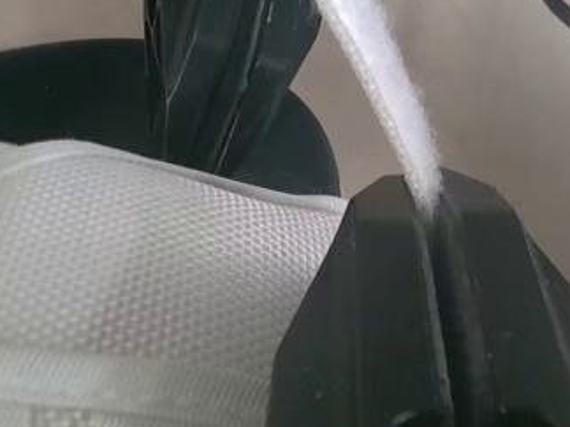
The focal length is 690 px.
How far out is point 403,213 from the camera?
0.076 meters

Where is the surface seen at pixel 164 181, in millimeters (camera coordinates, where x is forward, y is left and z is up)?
(106, 18, 5)

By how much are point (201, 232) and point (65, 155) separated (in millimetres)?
24

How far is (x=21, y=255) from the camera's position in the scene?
0.094 m

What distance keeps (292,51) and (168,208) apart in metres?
0.045

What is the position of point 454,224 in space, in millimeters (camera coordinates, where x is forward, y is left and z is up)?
(72, -18, -1)

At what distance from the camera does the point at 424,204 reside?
0.079 metres

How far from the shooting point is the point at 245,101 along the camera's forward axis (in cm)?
12.8

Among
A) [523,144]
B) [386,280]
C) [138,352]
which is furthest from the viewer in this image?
[523,144]

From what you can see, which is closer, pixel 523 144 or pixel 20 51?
pixel 20 51

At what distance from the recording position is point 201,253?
0.098m

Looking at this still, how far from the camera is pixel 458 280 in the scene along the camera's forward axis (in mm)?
66

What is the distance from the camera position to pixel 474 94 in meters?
0.211

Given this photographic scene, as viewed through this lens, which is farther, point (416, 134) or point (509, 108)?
point (509, 108)

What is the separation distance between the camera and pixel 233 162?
0.460 ft

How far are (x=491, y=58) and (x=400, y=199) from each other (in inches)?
6.35

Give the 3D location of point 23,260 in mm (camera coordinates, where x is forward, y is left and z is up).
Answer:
(94, 34, -6)

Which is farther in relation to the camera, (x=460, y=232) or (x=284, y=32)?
(x=284, y=32)

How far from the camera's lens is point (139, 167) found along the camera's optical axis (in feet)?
0.352

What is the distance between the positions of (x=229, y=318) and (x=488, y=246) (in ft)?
0.125

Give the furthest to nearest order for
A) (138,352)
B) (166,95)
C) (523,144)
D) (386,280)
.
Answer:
(523,144), (166,95), (138,352), (386,280)

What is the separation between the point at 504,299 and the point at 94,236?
5.7cm

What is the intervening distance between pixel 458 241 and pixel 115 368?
4.4 centimetres
